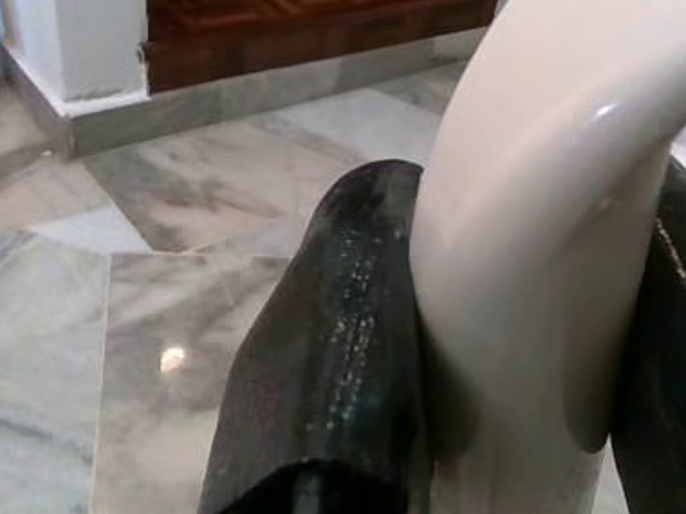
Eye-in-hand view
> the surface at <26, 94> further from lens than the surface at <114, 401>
yes
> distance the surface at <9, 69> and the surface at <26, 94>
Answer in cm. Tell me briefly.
About 7.5 centimeters apart.
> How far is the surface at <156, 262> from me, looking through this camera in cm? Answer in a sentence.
That's 109.7 centimeters.
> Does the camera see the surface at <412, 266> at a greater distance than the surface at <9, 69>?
no
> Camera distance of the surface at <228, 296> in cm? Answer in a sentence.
That's 106.3 centimeters.
